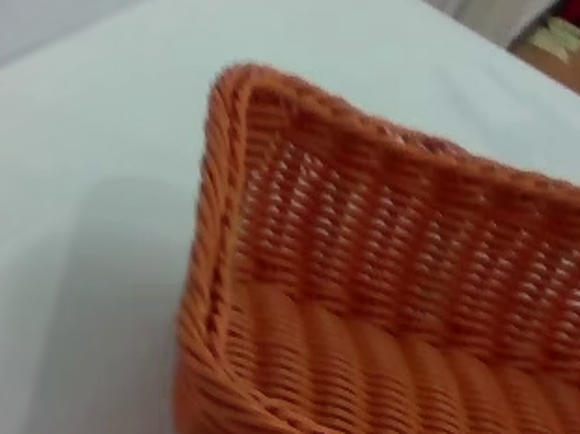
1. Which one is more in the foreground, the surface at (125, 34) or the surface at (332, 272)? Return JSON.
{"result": "surface at (332, 272)"}
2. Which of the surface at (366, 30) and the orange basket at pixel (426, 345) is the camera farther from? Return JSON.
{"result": "surface at (366, 30)"}
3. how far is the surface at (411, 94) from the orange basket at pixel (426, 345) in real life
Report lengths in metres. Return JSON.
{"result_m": 0.230}
